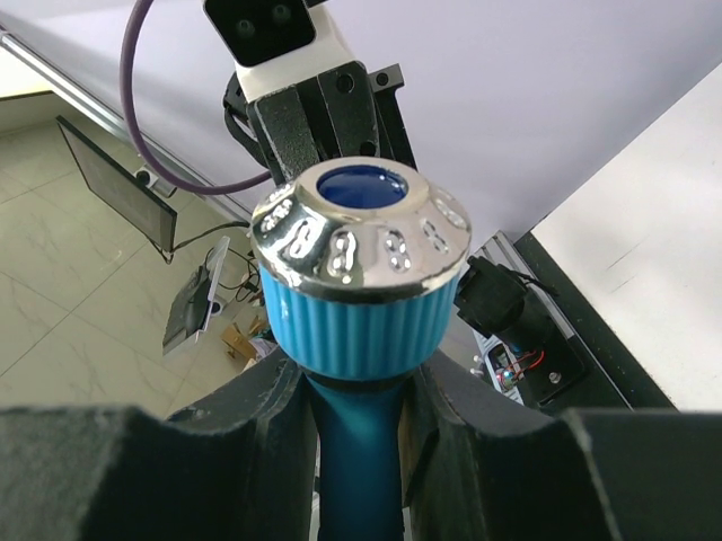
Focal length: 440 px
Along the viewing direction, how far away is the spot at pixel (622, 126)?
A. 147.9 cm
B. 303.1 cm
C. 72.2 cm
C. 72.2 cm

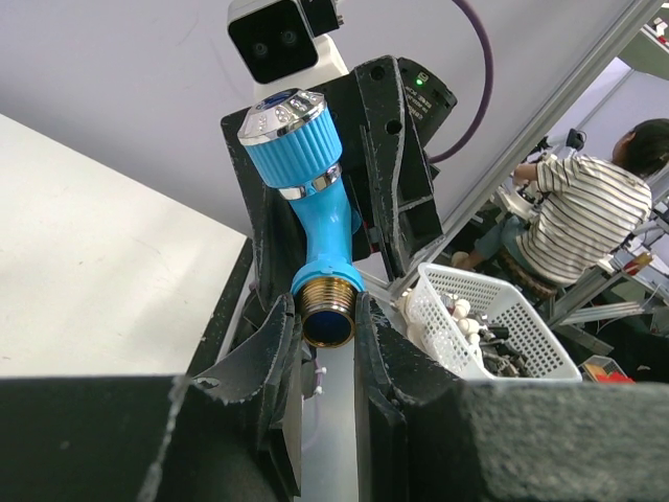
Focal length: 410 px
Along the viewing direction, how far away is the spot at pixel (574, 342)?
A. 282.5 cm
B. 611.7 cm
A. 282.5 cm

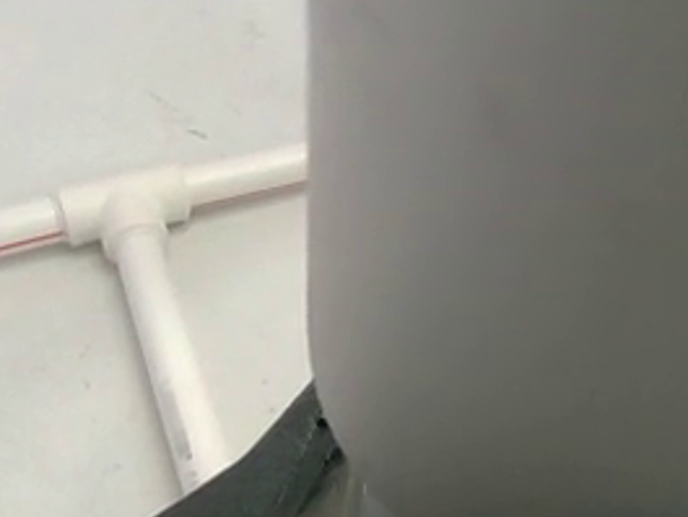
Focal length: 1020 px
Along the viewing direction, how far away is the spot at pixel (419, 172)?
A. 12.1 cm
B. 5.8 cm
B. 5.8 cm

